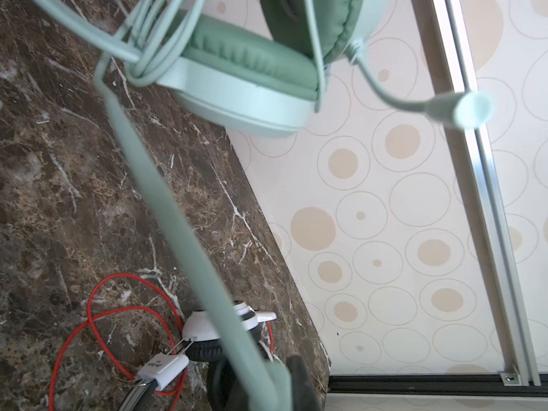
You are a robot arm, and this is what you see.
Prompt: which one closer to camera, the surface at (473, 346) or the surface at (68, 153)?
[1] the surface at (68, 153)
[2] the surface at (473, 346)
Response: 1

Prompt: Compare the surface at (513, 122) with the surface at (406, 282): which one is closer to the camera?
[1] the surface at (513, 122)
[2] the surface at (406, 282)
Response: 1

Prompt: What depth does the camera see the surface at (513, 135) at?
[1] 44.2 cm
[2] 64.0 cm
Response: 1

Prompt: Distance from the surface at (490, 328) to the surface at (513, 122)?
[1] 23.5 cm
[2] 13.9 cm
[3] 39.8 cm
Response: 3

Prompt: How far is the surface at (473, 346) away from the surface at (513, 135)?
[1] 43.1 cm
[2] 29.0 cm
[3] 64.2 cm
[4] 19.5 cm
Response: 1

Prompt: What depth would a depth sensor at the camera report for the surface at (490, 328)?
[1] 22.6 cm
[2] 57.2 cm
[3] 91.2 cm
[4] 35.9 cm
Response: 2

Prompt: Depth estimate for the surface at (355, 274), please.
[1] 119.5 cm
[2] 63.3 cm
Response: 2

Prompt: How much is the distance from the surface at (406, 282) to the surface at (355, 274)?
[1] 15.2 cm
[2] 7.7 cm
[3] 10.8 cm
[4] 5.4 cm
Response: 3

